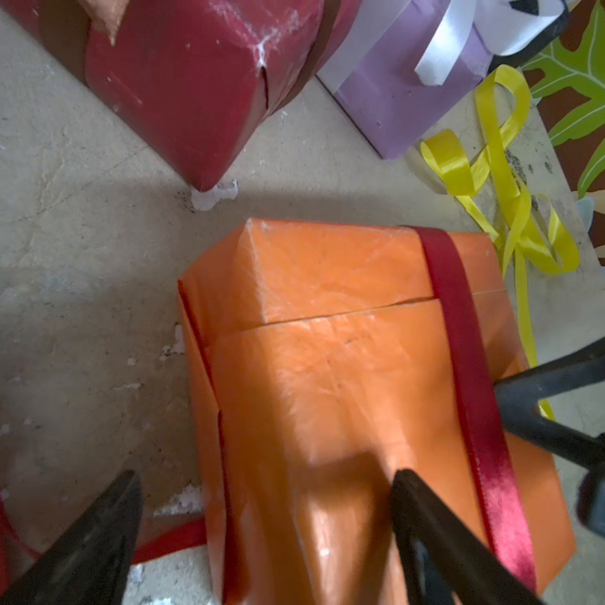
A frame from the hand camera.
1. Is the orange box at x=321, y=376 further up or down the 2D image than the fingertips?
up
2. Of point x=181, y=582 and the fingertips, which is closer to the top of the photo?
the fingertips
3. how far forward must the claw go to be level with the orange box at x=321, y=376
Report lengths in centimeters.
1.1 centimeters
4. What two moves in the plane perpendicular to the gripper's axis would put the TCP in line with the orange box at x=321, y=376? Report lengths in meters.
0.014 meters right; 0.029 meters up
